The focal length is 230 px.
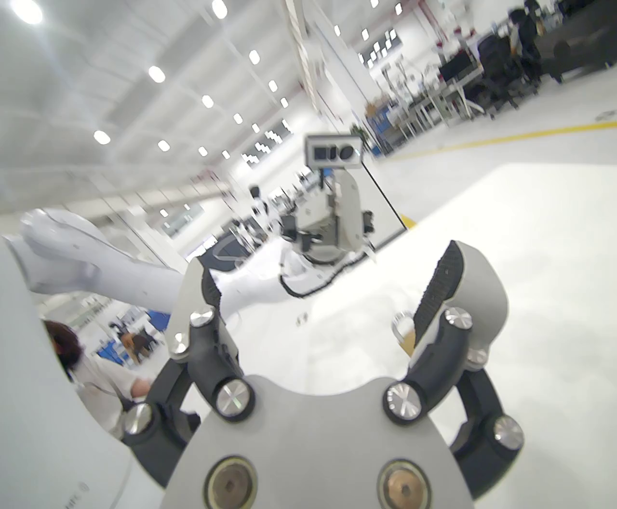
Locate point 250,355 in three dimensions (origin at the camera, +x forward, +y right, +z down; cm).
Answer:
(242.6, -70.7, 120.0)

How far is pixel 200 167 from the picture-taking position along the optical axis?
5.746m

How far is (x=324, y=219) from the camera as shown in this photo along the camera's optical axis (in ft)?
0.575

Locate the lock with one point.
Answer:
[405, 335]

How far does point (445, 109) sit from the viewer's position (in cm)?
439.1

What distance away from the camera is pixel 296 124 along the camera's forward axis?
229.12 inches

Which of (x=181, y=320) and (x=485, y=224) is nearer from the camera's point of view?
(x=181, y=320)

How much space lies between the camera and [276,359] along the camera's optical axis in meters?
2.041

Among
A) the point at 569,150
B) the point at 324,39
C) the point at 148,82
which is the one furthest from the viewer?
the point at 324,39

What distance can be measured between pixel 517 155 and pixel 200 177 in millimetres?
6167

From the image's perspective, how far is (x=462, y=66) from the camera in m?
3.616

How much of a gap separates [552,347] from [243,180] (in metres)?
6.215

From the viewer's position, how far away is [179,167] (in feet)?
17.778

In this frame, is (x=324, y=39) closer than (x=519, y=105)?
No

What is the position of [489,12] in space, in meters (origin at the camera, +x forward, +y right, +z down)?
(3.647, 2.946, -3.999)

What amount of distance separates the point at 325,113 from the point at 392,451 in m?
6.659

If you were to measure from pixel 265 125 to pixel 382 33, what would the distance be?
3369 millimetres

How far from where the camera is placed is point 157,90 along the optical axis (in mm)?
3367
